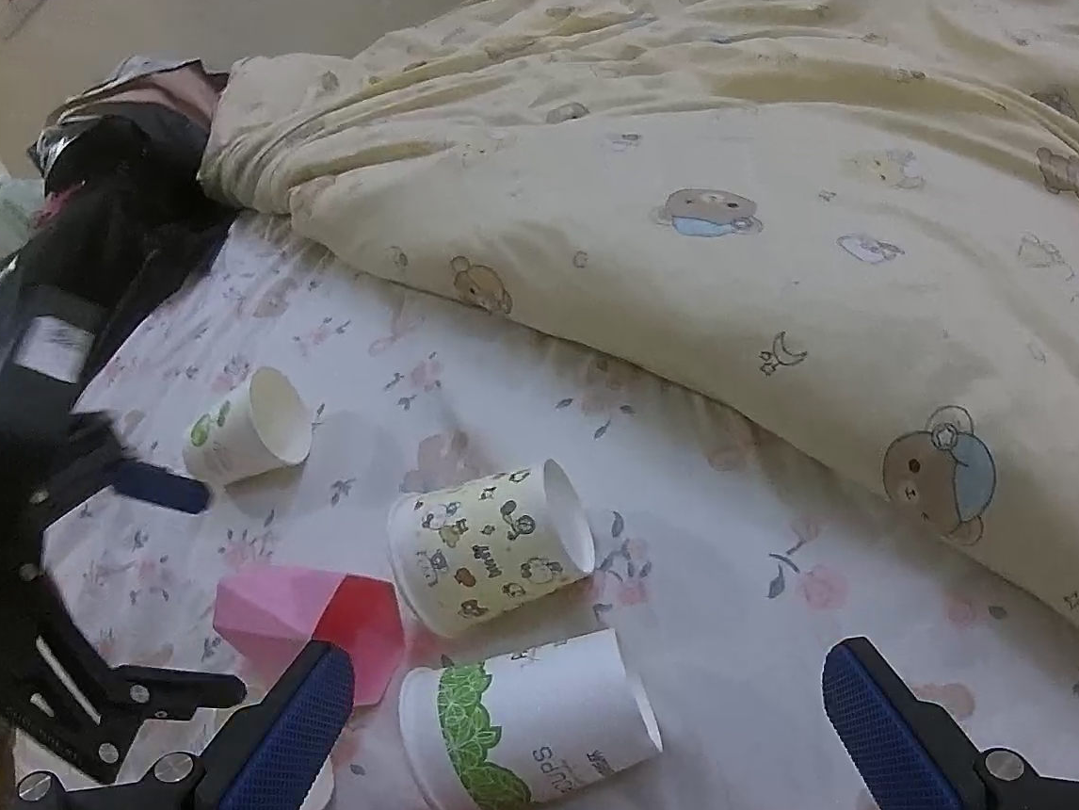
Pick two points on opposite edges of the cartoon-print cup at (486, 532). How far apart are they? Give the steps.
Actual size ≈ 5.7 cm
Edges: (474, 479), (505, 612)
Apparent size = sqrt((505 - 474)^2 + (612 - 479)^2) = 137 px
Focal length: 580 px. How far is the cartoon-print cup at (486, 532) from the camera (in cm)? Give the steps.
Depth = focal length * actual size / apparent size = 580 * 5.7 / 137 = 24.1 cm
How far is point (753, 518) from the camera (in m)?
0.253
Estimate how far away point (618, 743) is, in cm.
18.2
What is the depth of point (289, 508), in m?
0.344
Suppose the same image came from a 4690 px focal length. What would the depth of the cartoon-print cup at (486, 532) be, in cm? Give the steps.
Depth = focal length * actual size / apparent size = 4690 * 5.7 / 137 = 195.1 cm
